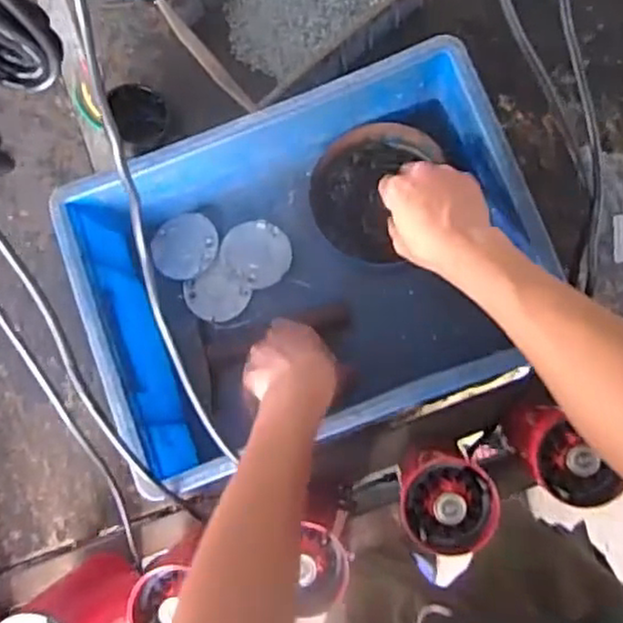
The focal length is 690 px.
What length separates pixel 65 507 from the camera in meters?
0.756

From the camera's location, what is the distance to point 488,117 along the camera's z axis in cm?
60.3

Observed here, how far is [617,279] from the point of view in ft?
2.291

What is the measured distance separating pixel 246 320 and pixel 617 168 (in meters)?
0.421

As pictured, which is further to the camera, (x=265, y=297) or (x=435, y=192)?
(x=265, y=297)

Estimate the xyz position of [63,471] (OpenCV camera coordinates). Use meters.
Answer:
(-0.273, 0.176, 0.762)

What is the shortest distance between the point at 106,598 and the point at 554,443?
434mm

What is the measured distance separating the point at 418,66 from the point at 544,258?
21.0 cm

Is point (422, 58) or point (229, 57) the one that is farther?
point (229, 57)

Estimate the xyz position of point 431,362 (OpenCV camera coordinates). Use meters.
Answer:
(0.126, 0.054, 0.723)

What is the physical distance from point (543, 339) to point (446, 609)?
1.023 ft

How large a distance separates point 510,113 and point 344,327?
29.8 cm

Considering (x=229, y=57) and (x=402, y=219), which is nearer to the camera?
(x=402, y=219)

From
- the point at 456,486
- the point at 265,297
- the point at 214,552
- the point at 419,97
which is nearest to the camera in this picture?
the point at 214,552

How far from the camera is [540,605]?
64.9 centimetres

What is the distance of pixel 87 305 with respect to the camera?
0.628 metres

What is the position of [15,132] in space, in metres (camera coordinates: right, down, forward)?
(-0.351, -0.212, 0.821)

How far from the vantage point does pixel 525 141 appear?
74.6 cm

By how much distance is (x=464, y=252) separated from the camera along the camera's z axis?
0.542 metres

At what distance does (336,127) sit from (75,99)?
1.076ft

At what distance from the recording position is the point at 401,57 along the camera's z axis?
628mm

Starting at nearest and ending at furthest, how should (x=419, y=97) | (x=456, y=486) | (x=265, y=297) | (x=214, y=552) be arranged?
(x=214, y=552) < (x=456, y=486) < (x=419, y=97) < (x=265, y=297)

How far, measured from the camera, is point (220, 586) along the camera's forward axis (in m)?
0.426
